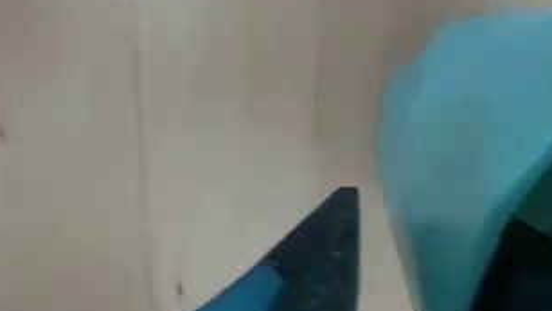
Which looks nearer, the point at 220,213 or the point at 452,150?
the point at 452,150

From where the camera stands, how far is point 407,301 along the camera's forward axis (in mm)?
181

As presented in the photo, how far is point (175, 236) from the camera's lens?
0.559 ft

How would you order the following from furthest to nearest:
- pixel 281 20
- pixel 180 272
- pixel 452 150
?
1. pixel 180 272
2. pixel 281 20
3. pixel 452 150

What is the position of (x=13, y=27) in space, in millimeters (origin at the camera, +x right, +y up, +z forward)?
(-65, 32, 151)

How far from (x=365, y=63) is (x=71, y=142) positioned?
0.081 m

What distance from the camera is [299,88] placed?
159 millimetres

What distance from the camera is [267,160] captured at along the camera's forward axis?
0.540 feet

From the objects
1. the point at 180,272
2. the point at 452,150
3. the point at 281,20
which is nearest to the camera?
the point at 452,150

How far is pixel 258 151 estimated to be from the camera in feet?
0.537

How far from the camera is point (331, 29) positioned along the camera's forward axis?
154 mm

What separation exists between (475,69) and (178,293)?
11.3cm

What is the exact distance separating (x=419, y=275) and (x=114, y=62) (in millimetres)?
103

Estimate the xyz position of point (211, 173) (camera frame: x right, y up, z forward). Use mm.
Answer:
(-17, -5, 165)

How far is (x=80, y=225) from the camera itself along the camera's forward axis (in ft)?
0.551

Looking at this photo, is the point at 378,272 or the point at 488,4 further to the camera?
the point at 378,272

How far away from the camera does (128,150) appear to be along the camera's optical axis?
0.162m

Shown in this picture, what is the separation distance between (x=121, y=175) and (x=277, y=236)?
47mm

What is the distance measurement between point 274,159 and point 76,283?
65mm

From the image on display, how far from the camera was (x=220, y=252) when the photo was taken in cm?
17.2

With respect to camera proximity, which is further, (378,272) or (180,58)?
(378,272)

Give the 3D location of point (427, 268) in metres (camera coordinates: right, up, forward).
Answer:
(0.021, -0.016, 0.080)

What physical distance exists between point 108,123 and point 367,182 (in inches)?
2.86
